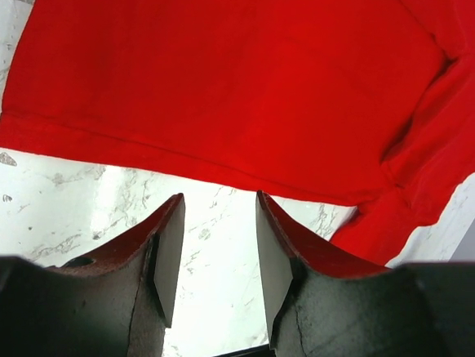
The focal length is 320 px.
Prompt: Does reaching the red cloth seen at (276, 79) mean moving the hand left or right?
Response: right

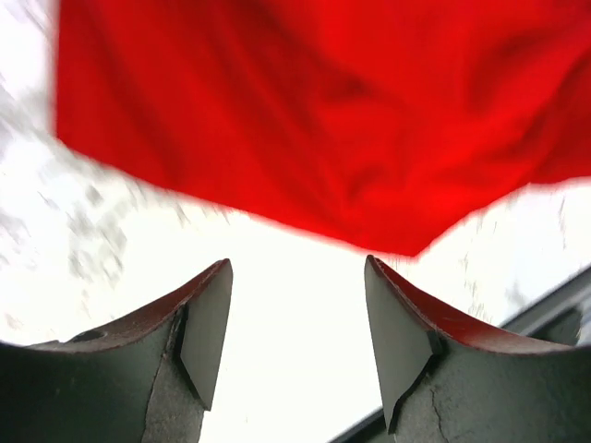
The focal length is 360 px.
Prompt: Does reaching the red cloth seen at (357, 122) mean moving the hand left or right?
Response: right

